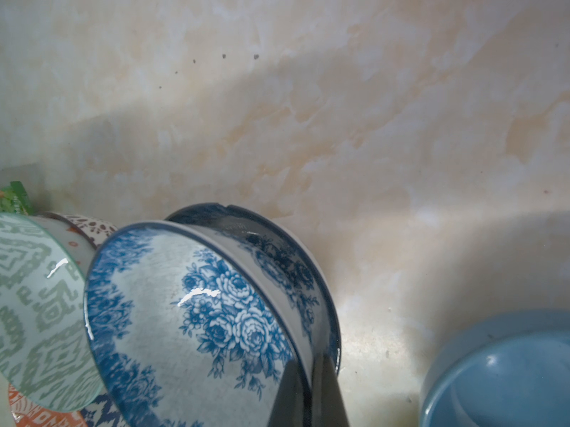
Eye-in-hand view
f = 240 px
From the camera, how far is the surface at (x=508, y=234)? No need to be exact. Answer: It's 118 mm away.
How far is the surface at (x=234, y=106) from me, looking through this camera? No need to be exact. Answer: 168 mm, roughly.
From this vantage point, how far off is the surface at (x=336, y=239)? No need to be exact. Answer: Its depth is about 154 mm.
